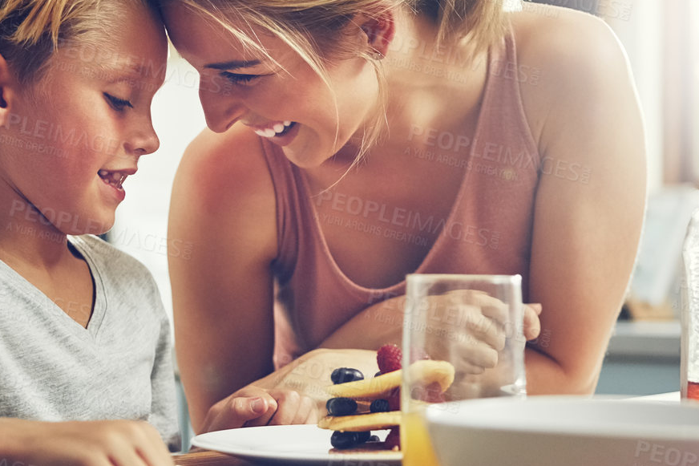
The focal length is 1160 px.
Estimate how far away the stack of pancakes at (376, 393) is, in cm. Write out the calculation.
Endpoints: (318, 421), (451, 385)
Physical size ≈ 9.7 cm
Apparent size = √((451 - 318)² + (421 - 385)²) = 138 px
Distance from the camera = focal length × physical size / apparent size = 1160 × 9.7 / 138 = 81.5 cm
